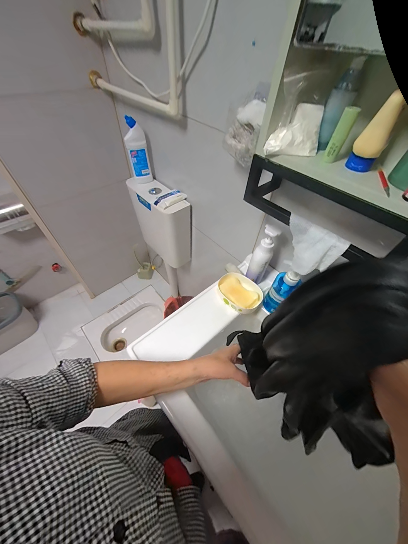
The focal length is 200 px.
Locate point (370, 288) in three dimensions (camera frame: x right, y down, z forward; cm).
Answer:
(11.6, 1.1, 13.9)

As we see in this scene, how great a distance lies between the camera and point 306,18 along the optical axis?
4.705ft

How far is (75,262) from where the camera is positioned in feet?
4.96

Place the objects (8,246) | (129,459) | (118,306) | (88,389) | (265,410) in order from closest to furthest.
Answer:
(129,459), (88,389), (265,410), (8,246), (118,306)

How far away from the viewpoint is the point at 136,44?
757mm

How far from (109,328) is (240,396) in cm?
124.2

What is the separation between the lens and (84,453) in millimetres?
204

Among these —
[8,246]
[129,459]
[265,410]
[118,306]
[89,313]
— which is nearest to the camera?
[129,459]

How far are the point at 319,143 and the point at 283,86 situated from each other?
0.12 m

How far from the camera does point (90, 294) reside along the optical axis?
1.66 meters

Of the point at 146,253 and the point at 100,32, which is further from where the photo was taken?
the point at 146,253

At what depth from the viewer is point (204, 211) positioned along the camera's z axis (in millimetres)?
865

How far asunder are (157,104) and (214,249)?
926mm

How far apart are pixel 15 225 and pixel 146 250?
2.548 feet

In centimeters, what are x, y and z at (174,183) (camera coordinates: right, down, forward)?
(-14.5, -43.4, 97.7)

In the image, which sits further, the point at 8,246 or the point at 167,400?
the point at 8,246

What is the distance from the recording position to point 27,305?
4.815 ft

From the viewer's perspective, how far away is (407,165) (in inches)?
11.11

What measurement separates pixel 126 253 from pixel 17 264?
65.6 centimetres

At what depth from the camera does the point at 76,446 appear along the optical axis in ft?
0.67

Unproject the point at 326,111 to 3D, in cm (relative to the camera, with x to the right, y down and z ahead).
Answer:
(20.7, -27.1, 33.6)

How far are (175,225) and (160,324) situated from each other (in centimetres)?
55.5
